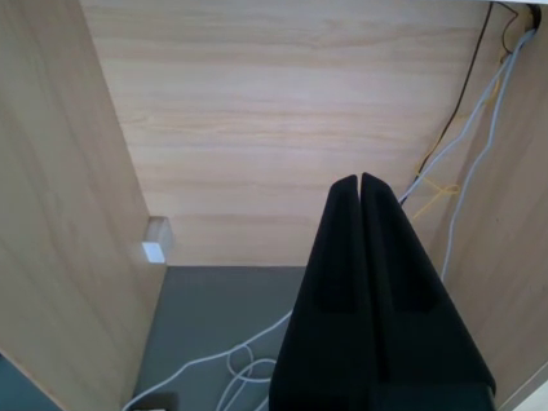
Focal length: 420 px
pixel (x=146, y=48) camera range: 31.7 inches
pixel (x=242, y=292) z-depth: 47.1 inches
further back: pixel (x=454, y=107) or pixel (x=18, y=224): pixel (x=454, y=107)
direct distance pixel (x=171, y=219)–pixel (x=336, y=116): 19.7 inches
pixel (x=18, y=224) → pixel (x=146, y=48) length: 14.6 inches
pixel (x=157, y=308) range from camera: 46.5 inches
